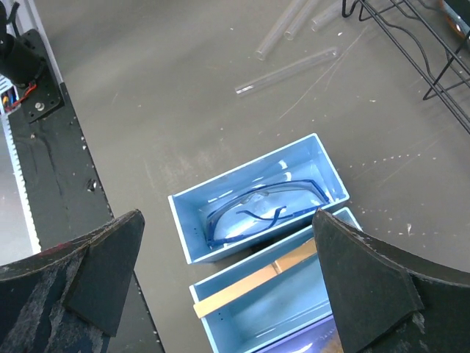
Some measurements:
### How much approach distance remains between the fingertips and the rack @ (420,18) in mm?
299 millimetres

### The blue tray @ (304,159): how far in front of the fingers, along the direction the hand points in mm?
156 millimetres

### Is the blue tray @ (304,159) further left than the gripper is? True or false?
False

